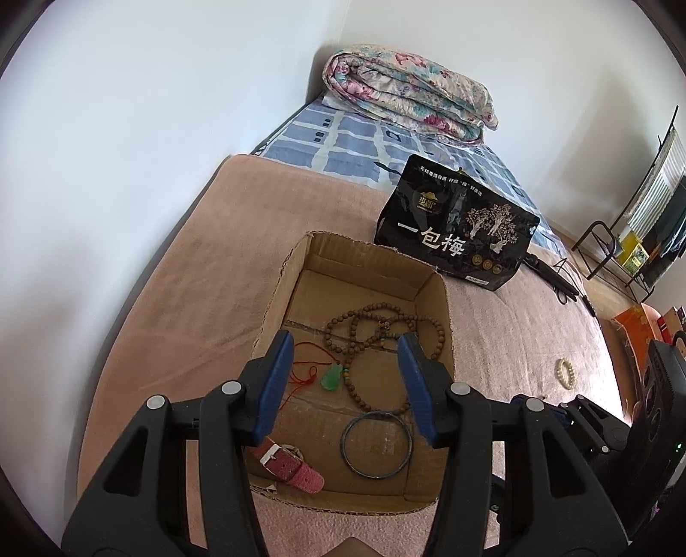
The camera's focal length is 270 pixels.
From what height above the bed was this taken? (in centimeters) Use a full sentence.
The camera is 25.2 centimeters above the bed.
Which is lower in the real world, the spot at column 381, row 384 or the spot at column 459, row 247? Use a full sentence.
The one that's lower is the spot at column 381, row 384.
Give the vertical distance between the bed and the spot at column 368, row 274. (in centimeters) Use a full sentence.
The spot at column 368, row 274 is 2.4 centimeters above the bed.
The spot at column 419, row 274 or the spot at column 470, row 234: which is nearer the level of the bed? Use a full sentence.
The one that's lower is the spot at column 419, row 274.
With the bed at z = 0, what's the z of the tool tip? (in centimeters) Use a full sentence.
The tool tip's height over the bed is 13.6 centimeters.
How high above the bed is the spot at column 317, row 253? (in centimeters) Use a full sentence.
Relative to the bed, the height of the spot at column 317, row 253 is 3.2 centimeters.
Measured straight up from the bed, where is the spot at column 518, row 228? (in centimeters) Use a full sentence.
The spot at column 518, row 228 is 11.6 centimeters above the bed.
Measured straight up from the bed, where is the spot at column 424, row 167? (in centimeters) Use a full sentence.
Relative to the bed, the height of the spot at column 424, row 167 is 13.6 centimeters.
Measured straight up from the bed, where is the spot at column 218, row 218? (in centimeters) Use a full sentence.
Relative to the bed, the height of the spot at column 218, row 218 is 0.0 centimeters.
